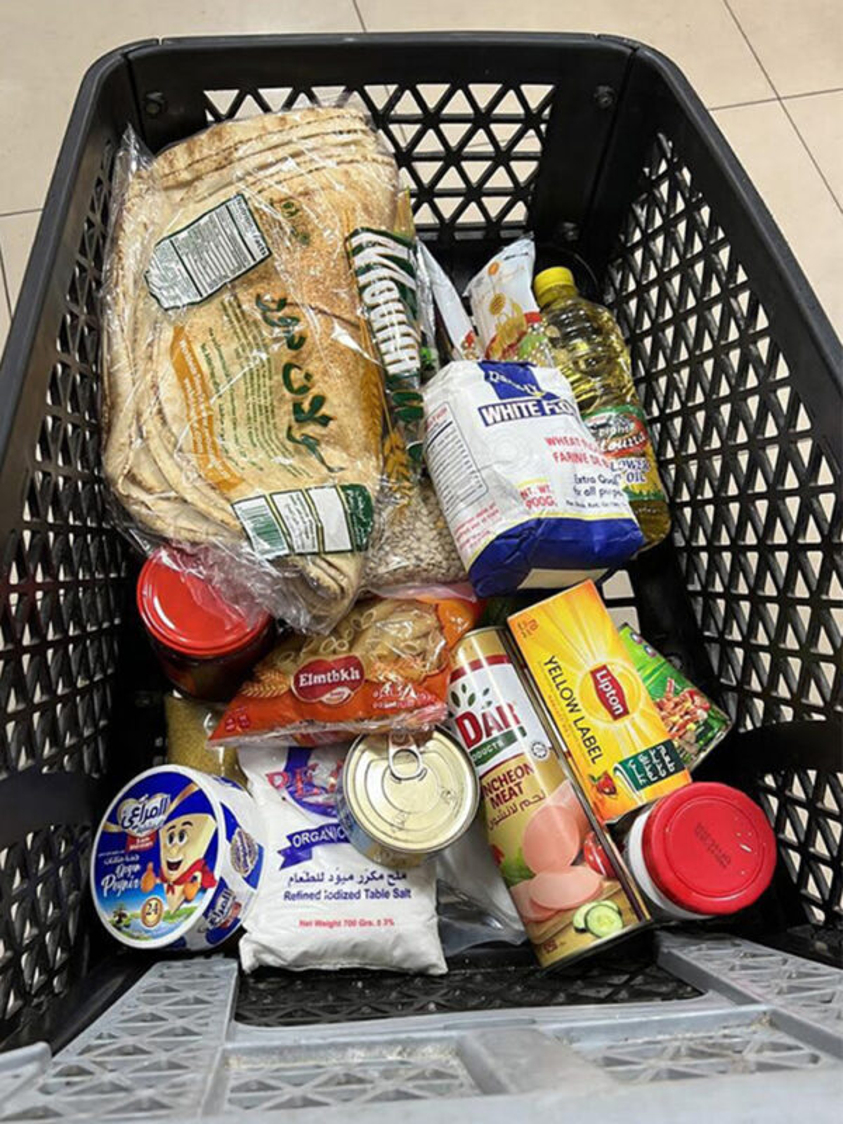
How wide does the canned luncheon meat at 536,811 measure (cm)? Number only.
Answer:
6.6
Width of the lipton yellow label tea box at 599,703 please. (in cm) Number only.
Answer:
6.3
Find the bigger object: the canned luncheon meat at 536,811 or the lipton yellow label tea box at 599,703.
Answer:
canned luncheon meat
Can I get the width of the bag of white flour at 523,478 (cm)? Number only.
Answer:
11.1
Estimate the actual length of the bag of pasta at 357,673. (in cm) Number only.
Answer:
19.4
